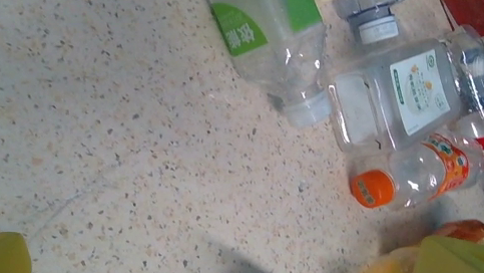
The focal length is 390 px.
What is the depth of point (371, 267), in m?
0.342
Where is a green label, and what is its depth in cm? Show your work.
Position in the image: (243, 35)
Endpoints: (230, 5), (250, 50)
Size in the image = √((250 − 230)² + (50 − 5)²) = 49 px
Physical size ≈ 3.3 cm
Distance from the camera = focal length × physical size / size in the image = 390 × 3.3 / 49 = 26.3 cm
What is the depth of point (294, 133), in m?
0.316
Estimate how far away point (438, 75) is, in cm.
36.5
